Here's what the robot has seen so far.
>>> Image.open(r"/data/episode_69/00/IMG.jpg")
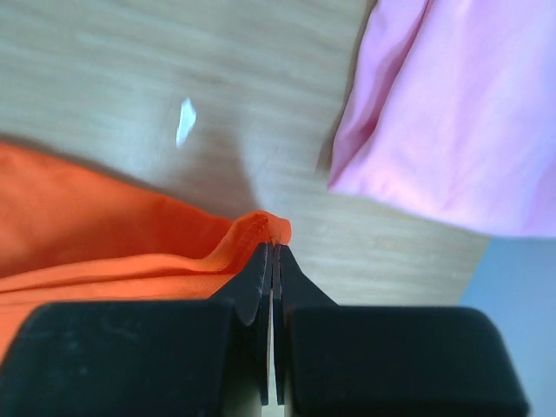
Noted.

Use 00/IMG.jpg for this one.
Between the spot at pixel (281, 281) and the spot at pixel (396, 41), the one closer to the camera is the spot at pixel (281, 281).
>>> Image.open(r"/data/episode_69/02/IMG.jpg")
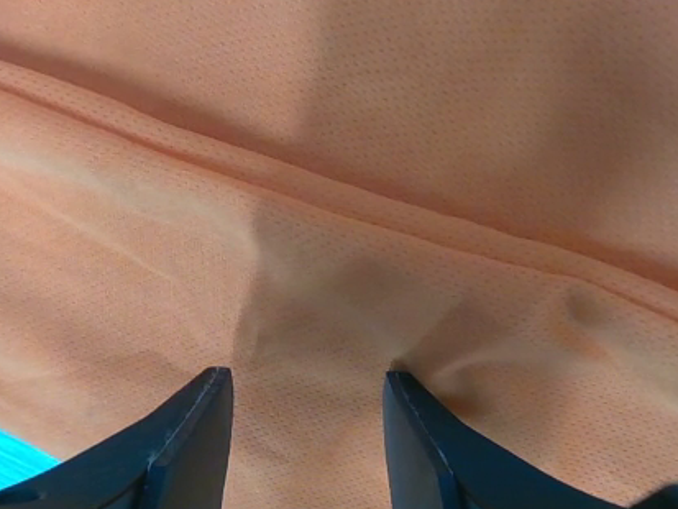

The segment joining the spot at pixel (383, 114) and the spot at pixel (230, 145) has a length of 1.3 inches.
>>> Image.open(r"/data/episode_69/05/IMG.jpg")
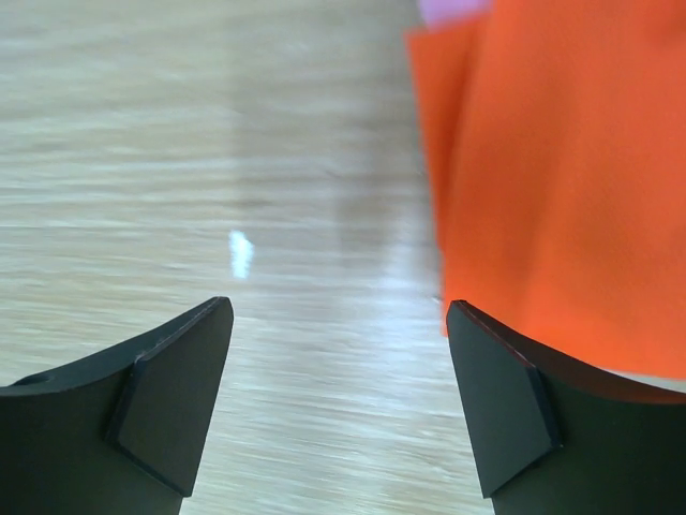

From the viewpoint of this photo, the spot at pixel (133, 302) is 11.2 inches away.
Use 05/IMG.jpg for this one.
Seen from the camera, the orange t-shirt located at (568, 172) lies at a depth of 6.3 inches.
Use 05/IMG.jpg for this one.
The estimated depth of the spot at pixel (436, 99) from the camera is 7.2 inches.
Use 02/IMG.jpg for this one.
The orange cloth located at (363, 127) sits 5.0 inches from the camera.
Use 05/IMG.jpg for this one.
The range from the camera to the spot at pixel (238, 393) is 10.9 inches.
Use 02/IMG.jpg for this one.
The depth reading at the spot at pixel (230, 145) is 5.4 inches.
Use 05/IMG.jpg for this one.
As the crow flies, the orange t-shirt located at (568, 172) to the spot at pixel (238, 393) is 9.1 inches.
